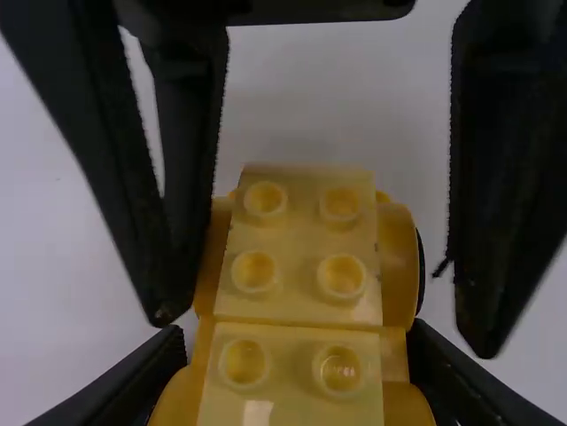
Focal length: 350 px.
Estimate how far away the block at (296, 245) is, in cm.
7.5
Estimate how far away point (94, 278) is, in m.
0.12
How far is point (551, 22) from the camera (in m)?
0.04
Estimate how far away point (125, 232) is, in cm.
6.2
